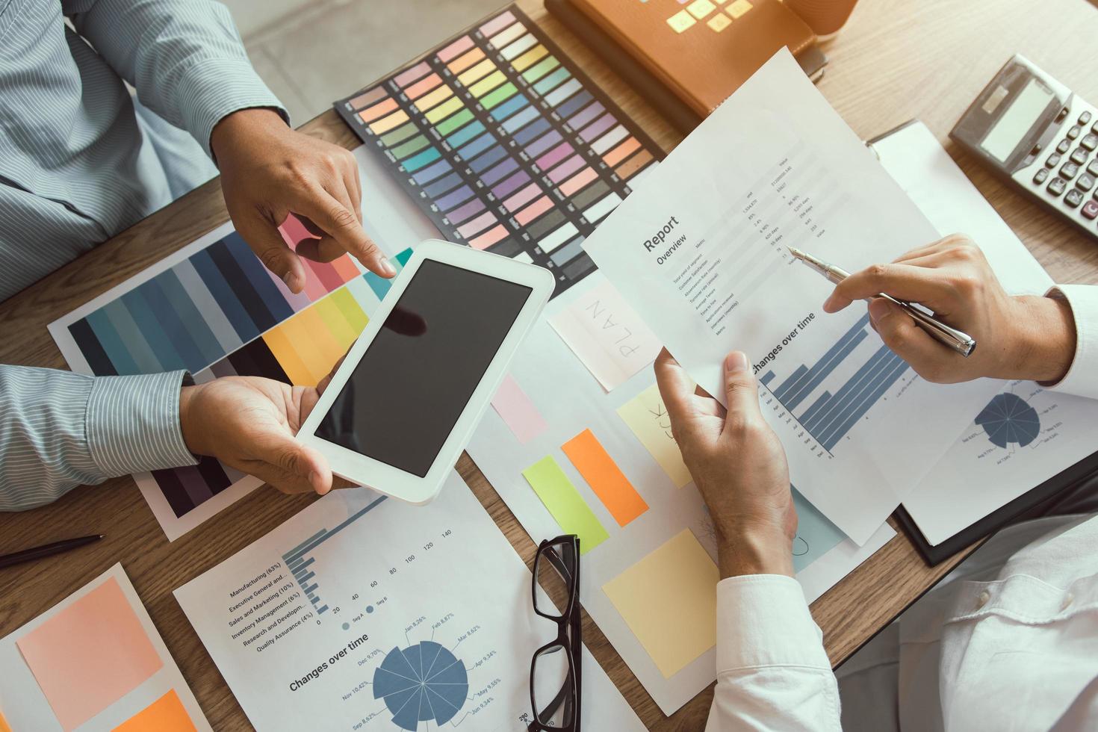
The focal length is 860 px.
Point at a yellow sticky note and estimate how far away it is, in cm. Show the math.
Location: (670, 601)
Opposite edges: (670, 541), (670, 677)
Apparent size = 677 - 541 = 136 px
Physical size ≈ 9.0 cm
Distance = focal length * physical size / apparent size = 860 * 9.0 / 136 = 56.9 cm
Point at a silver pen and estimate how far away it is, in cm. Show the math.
Location: (915, 313)
Opposite edges: (789, 247), (974, 348)
Apparent size = sqrt((974 - 789)^2 + (348 - 247)^2) = 211 px
Physical size ≈ 13.7 cm
Distance = focal length * physical size / apparent size = 860 * 13.7 / 211 = 55.8 cm
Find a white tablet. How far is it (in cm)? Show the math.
Location: (425, 369)
Opposite edges: (348, 479), (504, 257)
Apparent size = sqrt((504 - 348)^2 + (479 - 257)^2) = 271 px
Physical size ≈ 17.6 cm
Distance = focal length * physical size / apparent size = 860 * 17.6 / 271 = 55.9 cm
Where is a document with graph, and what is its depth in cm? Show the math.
Location: (778, 301)
Opposite edges: (706, 119), (894, 509)
Apparent size = sqrt((894 - 706)^2 + (509 - 119)^2) = 433 px
Physical size ≈ 29.9 cm
Distance = focal length * physical size / apparent size = 860 * 29.9 / 433 = 59.4 cm
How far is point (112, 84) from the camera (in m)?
0.72
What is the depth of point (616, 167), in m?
0.68
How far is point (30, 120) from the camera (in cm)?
64.8
